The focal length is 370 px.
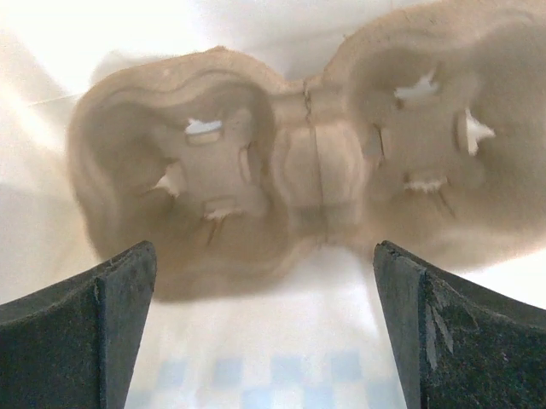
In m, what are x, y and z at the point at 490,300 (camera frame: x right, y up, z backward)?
(0.051, -0.022, -0.086)

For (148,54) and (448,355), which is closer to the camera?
(448,355)

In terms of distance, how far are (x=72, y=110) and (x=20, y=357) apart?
0.172 metres

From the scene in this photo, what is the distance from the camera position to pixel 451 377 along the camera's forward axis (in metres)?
0.087

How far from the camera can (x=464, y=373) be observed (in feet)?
0.267

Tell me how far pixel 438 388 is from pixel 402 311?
28 millimetres

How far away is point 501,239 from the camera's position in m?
0.146

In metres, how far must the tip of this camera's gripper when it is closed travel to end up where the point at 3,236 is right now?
0.198

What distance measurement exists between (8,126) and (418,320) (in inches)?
9.14

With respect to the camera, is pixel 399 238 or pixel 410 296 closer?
pixel 410 296

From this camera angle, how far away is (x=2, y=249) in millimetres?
245

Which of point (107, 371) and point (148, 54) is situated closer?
point (107, 371)

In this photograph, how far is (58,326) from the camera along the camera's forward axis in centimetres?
7.9

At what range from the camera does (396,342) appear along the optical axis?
12.4 cm

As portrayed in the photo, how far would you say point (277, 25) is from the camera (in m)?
0.183

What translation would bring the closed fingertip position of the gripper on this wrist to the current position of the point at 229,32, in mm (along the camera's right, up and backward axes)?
(-19, 103, -36)

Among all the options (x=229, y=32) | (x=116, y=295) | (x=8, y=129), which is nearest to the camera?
(x=116, y=295)

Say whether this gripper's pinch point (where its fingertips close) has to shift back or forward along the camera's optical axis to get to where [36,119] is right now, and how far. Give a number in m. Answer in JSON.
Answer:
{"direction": "forward", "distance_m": 0.057}

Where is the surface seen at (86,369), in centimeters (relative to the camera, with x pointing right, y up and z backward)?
(-4.7, -4.1, -9.1)

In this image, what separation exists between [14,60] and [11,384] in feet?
0.624

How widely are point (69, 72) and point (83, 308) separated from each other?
0.155m

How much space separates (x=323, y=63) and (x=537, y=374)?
0.540ft

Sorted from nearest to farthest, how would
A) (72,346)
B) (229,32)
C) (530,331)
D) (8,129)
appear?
(530,331) → (72,346) → (229,32) → (8,129)

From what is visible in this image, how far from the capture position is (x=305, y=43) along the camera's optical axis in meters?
0.186

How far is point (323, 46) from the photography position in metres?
0.186

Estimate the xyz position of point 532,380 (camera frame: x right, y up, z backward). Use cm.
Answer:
(4.3, -2.9, -6.1)

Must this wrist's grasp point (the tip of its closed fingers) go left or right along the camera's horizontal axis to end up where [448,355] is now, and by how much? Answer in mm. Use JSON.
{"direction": "right", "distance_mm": 46}
